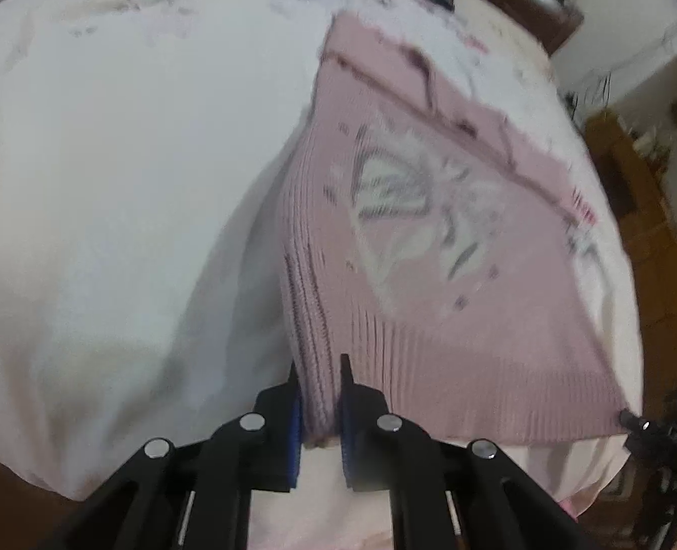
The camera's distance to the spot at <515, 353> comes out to 25.8 cm.
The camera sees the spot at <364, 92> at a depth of 30.0 cm.
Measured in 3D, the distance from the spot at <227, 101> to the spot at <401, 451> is 25.5 cm.
